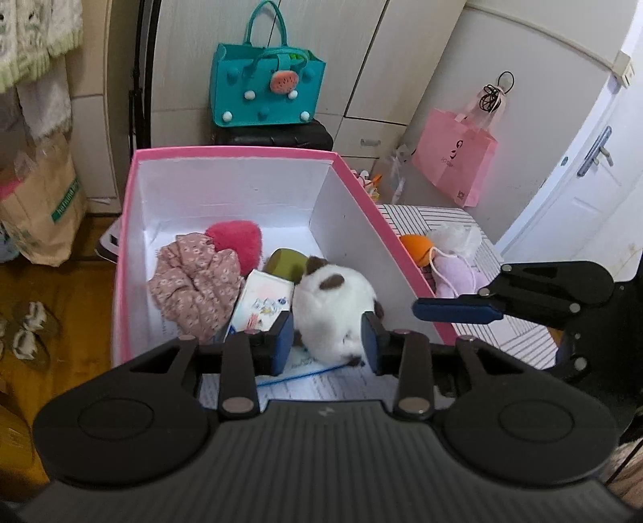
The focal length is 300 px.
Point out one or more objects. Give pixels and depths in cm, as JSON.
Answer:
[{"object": "plush toy", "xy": [336, 310], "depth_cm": 21.6}]

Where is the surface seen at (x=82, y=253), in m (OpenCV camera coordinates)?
(-0.926, 0.018, 0.874)

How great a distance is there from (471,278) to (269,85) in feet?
2.165

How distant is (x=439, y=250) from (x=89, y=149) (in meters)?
1.160

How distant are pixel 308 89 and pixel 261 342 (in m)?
0.800

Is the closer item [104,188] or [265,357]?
[265,357]

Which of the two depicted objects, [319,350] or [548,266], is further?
[319,350]

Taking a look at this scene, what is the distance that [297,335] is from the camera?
0.787 ft

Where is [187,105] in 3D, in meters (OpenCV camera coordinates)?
(-0.424, -0.443, 0.784)

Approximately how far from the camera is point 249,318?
0.228 meters

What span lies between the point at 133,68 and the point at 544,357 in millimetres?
1426

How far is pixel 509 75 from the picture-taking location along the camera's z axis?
759 mm

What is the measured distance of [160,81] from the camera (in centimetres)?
68.2

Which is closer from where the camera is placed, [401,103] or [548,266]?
[548,266]

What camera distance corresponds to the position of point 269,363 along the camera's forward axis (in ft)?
0.343

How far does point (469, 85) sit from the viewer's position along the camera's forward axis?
0.927 meters

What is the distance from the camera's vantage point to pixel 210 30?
0.634 meters

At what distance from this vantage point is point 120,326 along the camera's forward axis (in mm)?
127
